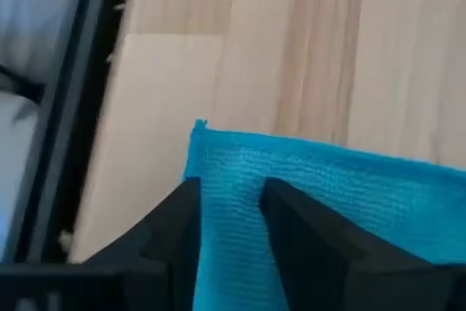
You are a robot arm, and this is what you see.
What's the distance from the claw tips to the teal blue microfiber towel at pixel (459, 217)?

2.4 in.

